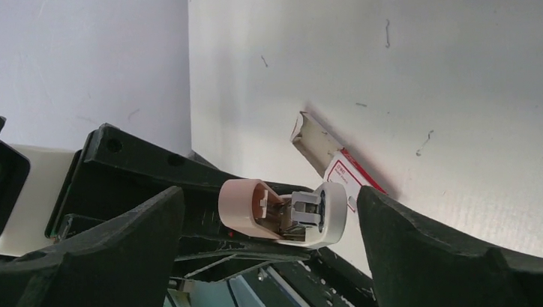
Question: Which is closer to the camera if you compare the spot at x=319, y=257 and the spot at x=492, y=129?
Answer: That's the spot at x=492, y=129.

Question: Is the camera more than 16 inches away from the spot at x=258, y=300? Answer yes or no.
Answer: Yes.

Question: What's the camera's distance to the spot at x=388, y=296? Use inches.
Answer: The depth is 4.3 inches.

